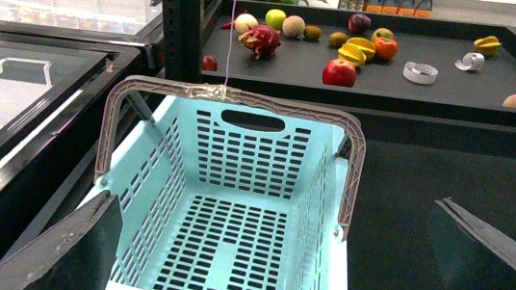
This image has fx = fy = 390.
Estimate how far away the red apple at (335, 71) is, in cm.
112.0
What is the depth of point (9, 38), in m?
0.933
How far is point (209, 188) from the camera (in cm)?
72.4
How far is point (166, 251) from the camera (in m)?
0.599
